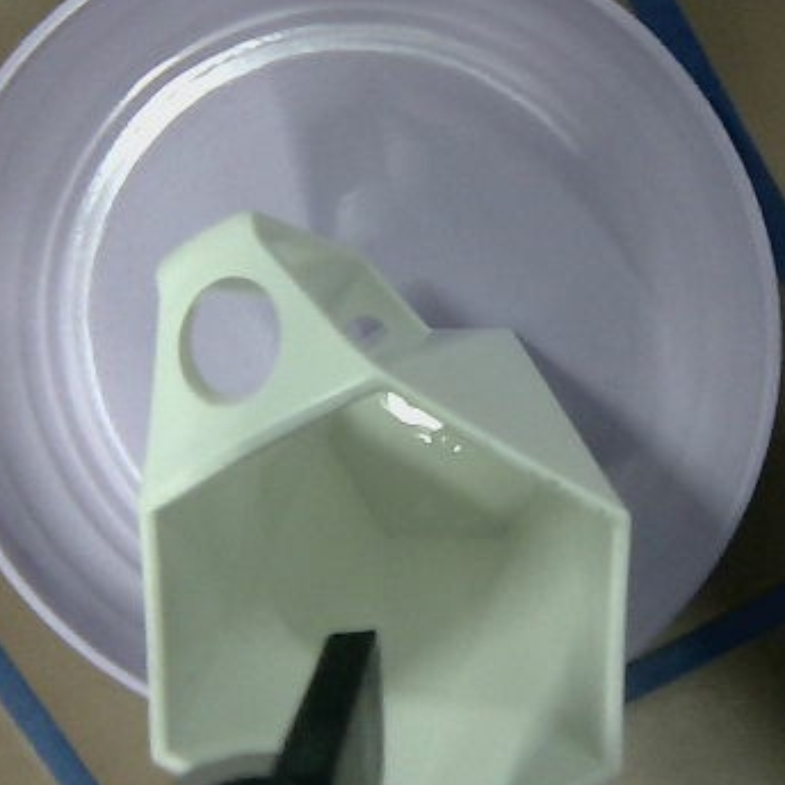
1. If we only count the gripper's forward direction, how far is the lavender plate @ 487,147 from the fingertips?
10.4 centimeters
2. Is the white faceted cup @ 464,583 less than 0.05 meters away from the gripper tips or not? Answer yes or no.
no
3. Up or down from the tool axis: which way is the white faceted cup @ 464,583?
down
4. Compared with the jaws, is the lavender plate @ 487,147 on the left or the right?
left
